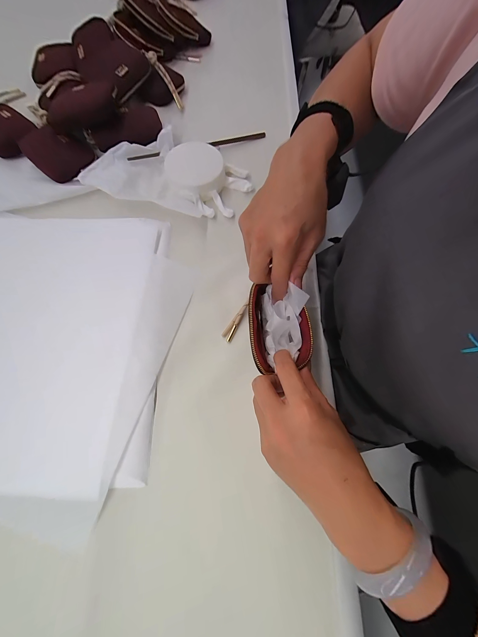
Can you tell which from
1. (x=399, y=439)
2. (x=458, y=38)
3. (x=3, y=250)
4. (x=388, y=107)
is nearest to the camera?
(x=458, y=38)

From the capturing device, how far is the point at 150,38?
0.463m

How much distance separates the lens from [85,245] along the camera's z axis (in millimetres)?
339

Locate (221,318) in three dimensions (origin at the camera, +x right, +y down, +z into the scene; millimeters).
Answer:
(-24, 0, 329)

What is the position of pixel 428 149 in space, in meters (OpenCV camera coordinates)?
(0.130, -0.116, 0.160)

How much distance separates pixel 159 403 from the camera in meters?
0.287

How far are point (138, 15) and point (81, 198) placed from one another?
1.423ft

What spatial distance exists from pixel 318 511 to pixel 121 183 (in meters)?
0.482

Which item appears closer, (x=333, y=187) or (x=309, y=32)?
(x=333, y=187)

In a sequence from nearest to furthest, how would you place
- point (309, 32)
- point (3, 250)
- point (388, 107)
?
1. point (388, 107)
2. point (3, 250)
3. point (309, 32)

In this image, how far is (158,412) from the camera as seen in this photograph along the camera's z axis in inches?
11.24

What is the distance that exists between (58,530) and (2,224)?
1.420 ft

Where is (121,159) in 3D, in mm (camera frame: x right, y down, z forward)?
(-194, -263, 387)

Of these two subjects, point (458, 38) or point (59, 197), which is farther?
point (59, 197)

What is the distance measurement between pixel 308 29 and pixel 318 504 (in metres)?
1.352

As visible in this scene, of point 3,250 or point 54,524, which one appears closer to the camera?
point 54,524

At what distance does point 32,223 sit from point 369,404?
567 mm

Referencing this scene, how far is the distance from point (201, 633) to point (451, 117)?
48.3 cm

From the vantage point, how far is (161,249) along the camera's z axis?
1.145 ft

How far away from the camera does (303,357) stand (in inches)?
9.58

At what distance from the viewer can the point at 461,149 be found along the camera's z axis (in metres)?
0.144

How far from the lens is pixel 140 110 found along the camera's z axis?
423mm

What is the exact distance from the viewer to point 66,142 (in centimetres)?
39.8
